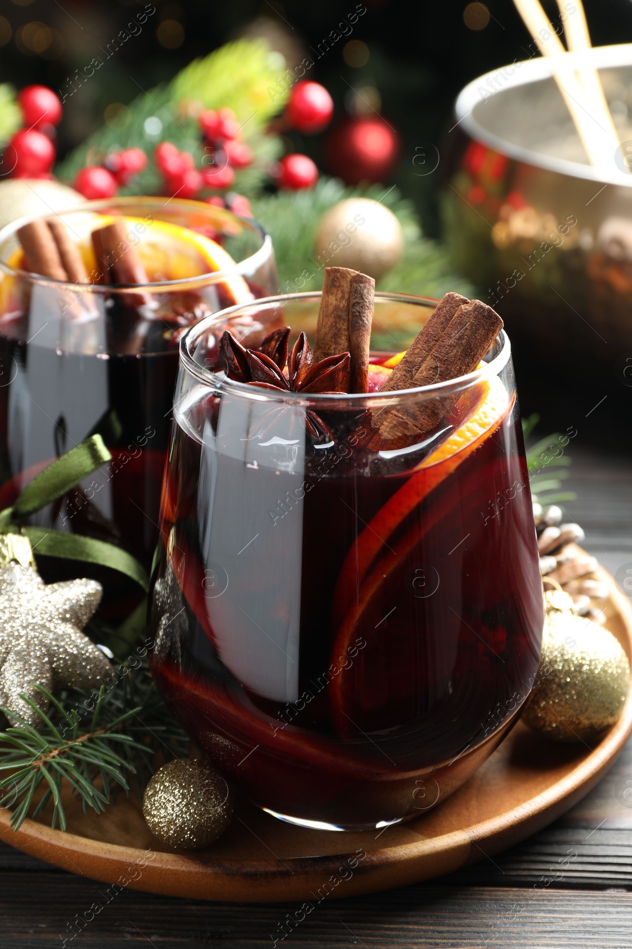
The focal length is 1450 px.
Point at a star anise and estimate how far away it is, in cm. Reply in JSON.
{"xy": [298, 369], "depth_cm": 29.6}
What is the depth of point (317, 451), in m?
0.262
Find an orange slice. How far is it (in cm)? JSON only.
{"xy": [421, 486], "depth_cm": 26.4}
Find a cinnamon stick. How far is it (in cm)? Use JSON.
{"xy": [442, 368], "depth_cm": 27.8}
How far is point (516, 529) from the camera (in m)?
0.284
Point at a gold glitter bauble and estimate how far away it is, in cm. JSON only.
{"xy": [188, 804], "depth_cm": 28.5}
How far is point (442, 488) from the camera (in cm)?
26.7
